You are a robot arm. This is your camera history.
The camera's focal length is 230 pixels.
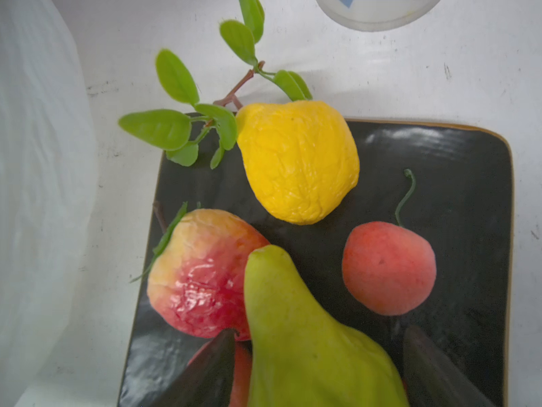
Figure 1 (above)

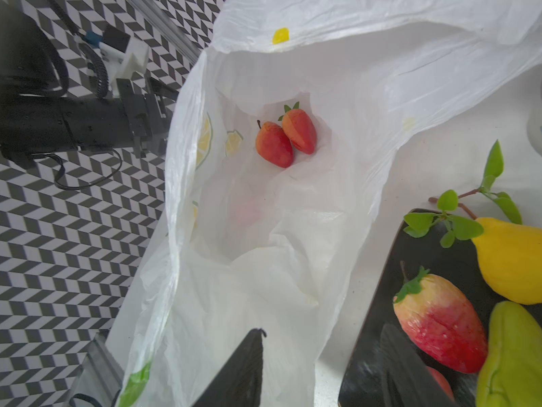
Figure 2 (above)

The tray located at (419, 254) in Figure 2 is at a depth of 21.0 cm.
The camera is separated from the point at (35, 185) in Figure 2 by 51.8 cm.
